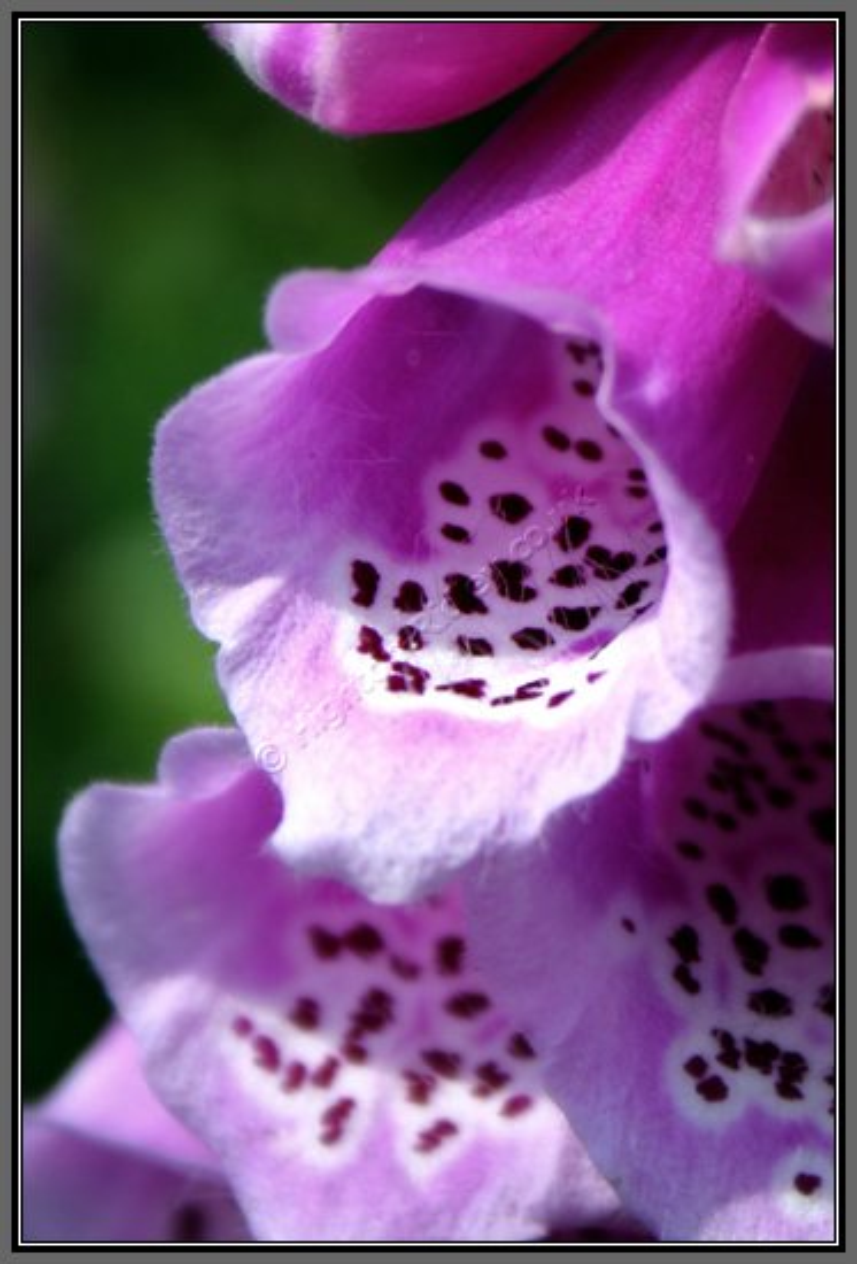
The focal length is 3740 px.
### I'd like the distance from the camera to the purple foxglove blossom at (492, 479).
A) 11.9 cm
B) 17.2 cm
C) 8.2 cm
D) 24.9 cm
B

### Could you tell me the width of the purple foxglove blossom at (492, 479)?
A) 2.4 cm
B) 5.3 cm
A

